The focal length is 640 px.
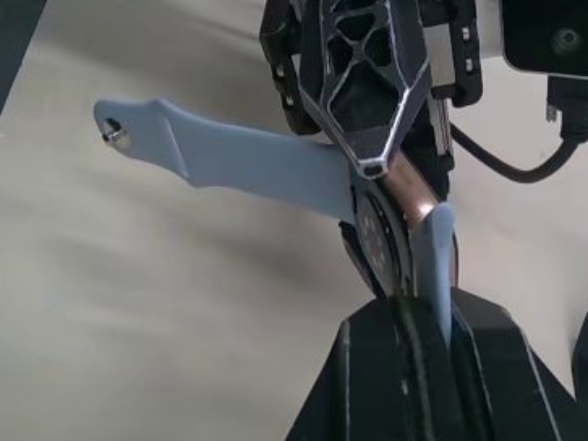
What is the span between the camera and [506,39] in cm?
19.5

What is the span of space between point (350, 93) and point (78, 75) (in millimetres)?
163

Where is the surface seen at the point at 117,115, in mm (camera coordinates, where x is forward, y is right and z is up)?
(157, -41, 25)

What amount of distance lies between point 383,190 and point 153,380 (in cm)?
11.4

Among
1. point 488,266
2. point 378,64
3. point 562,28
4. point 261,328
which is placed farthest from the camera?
point 488,266

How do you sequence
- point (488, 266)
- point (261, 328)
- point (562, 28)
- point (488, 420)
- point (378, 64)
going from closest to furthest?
point (488, 420) → point (378, 64) → point (562, 28) → point (261, 328) → point (488, 266)

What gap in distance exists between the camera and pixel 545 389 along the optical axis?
6.5 cm

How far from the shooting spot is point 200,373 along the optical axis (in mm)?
198

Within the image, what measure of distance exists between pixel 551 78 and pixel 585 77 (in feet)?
0.04

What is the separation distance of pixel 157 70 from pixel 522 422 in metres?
0.24

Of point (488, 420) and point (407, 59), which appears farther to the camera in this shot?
point (407, 59)

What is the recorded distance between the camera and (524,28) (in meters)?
0.19

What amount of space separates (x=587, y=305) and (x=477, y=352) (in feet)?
0.89

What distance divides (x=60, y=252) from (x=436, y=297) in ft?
0.51

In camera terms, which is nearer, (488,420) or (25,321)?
(488,420)

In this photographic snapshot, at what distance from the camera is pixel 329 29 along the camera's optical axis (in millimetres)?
141

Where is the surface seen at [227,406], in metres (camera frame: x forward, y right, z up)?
(0.195, -0.020, -0.057)

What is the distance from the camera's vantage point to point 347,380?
6.9 centimetres

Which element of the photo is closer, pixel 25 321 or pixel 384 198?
pixel 384 198

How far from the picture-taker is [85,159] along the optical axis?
0.760 ft

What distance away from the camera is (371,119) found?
0.382 feet

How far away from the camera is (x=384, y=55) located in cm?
13.3

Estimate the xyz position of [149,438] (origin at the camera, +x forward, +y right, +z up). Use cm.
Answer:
(18.1, -4.0, -6.1)
